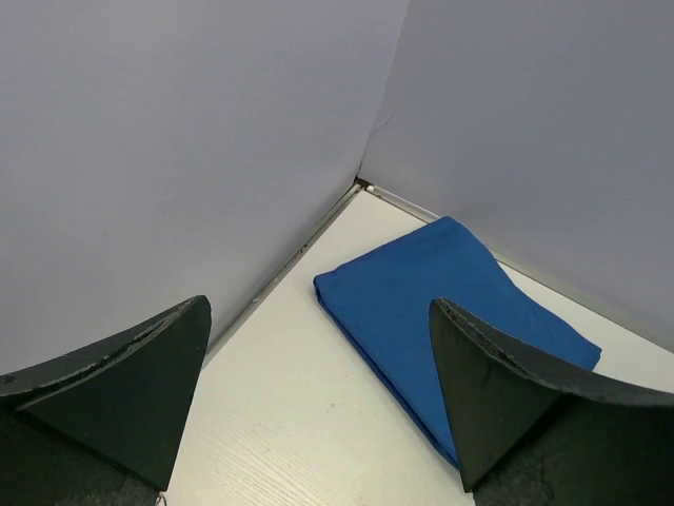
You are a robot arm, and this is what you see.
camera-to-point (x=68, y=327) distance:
364 mm
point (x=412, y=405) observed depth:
595 mm
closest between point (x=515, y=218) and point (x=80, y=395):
point (x=80, y=395)
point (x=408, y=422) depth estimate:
601 mm
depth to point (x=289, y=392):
597 mm
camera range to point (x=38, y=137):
253 mm
